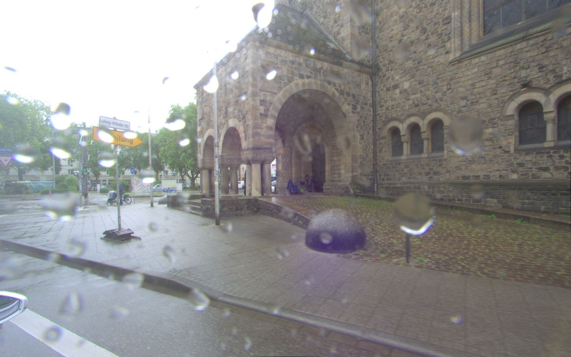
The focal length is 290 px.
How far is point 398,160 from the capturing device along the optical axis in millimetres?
14078

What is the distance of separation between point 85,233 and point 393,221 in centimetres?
883

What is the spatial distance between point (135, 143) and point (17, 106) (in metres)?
57.2

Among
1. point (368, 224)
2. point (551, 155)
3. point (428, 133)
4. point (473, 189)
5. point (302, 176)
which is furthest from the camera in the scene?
point (302, 176)

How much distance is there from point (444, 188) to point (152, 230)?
36.4 feet

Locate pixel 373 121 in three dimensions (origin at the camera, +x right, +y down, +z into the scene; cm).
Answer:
(451, -309, 1513)

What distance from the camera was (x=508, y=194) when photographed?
33.8 feet

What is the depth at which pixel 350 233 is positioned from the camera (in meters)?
5.65

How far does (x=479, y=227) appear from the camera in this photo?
7.39 meters

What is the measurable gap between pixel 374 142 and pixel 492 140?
5252mm

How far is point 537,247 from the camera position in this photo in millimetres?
5543

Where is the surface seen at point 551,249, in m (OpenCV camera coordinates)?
(4.97, 1.18, 5.47)

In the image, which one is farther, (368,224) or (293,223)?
(293,223)

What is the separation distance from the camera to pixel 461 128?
11.7 meters

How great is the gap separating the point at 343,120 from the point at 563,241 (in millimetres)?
9783

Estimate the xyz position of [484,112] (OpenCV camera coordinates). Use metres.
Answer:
(7.47, -2.58, 11.02)

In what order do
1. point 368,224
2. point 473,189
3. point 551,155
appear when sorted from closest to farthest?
point 368,224 < point 551,155 < point 473,189

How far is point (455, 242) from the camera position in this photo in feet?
19.9

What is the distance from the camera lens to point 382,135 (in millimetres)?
14799

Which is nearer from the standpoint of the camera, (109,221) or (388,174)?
(109,221)

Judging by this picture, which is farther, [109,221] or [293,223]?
[109,221]

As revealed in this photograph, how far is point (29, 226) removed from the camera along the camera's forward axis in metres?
10.1

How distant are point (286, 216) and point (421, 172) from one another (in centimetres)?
739
